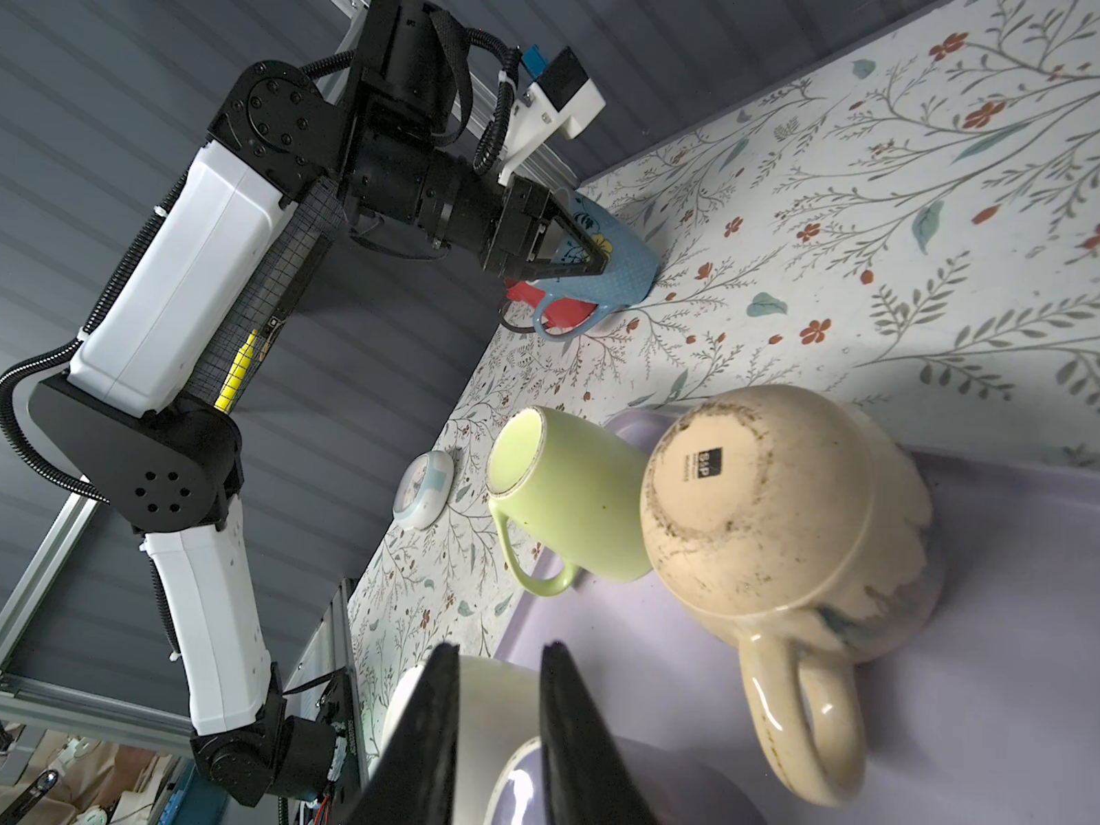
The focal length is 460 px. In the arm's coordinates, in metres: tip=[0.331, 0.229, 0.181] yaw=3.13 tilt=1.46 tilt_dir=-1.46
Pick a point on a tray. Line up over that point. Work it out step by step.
Tray: pixel (1041, 643)
Where the gripper would land: (794, 795)
Offset right in the picture ≈ 0.077 m
Offset up in the picture ≈ 0.029 m
Picture right, in the arm's axes = (cos(yaw), sin(yaw)) = (cos(3.13), sin(3.13)) = (-1.000, 0.012)
Picture up, in the arm's axes = (-sin(yaw), cos(yaw)) = (-0.012, -1.000)
Move = offset right × picture right + offset up × picture up = 0.077 × (-1.000, 0.012) + 0.029 × (-0.012, -1.000) = (-0.077, -0.028) m
Goal = tip + move = (0.331, 0.229) + (-0.077, -0.028) = (0.254, 0.201) m
Length of the move = √((-0.077)² + (-0.028)²) = 0.082 m
Lined up before the move (within 0.02 m)? 0.082 ≥ 0.02, so no
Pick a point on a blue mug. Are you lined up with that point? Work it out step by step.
Blue mug: pixel (634, 265)
Where the gripper would land: (794, 795)
Offset right in the picture ≈ 0.040 m (measured parallel to the ground, though from here the point appears left of the landing spot)
Offset up in the picture ≈ 0.351 m
Picture right, in the arm's axes = (cos(yaw), sin(yaw)) = (cos(3.13), sin(3.13)) = (-1.000, 0.012)
Picture up, in the arm's axes = (-sin(yaw), cos(yaw)) = (-0.012, -1.000)
Move = offset right × picture right + offset up × picture up = 0.040 × (-1.000, 0.012) + 0.351 × (-0.012, -1.000) = (-0.044, -0.351) m
Goal = tip + move = (0.331, 0.229) + (-0.044, -0.351) = (0.287, -0.122) m
Length of the move = √((-0.044)² + (-0.351)²) = 0.354 m
Lined up (within 0.02 m)? 0.354 ≥ 0.02, so no
